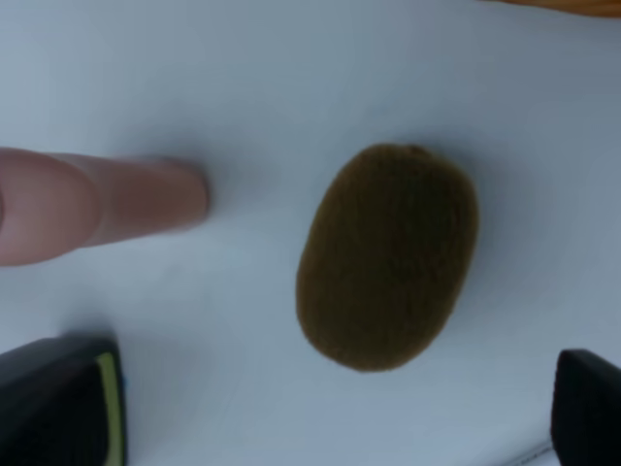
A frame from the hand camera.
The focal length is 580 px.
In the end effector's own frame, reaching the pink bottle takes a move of 61 millimeters left, 24 millimeters up and 43 millimeters forward.
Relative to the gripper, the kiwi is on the right.
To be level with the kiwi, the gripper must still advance 67 millimeters.
